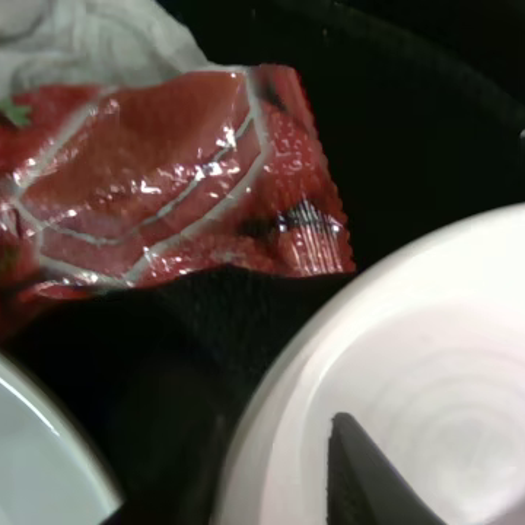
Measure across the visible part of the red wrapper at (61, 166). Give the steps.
Real size ≈ 4.4 cm
Edge pixels: (46, 86), (87, 297)
Size in pixels = √((87 − 46)² + (297 − 86)²) = 215 px
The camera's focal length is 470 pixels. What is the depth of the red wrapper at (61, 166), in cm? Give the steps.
Depth = focal length × real size / size in pixels = 470 × 4.4 / 215 = 9.6 cm
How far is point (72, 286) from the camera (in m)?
0.104
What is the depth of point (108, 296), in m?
0.120
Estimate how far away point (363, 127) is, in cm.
12.1
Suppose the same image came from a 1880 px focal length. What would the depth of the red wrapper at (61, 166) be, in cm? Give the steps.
Depth = focal length × real size / size in pixels = 1880 × 4.4 / 215 = 38.5 cm
